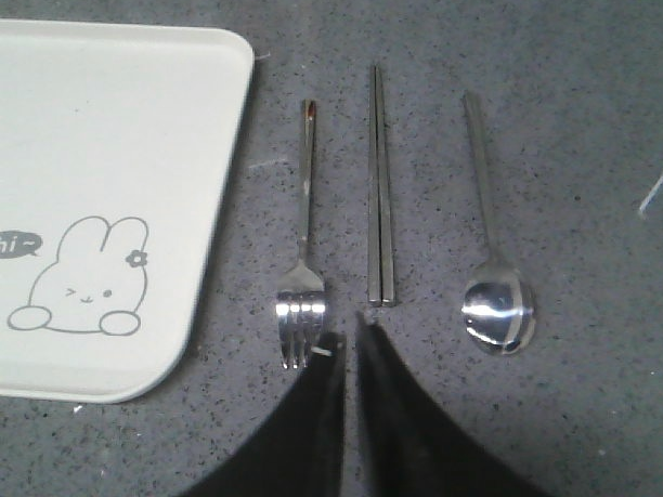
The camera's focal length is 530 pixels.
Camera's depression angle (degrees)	59
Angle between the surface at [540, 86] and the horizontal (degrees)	0
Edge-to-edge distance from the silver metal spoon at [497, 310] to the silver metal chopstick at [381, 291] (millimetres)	35
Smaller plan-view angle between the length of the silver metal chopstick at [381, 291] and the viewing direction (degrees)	5
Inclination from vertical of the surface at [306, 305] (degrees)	87
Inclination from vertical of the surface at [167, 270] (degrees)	90
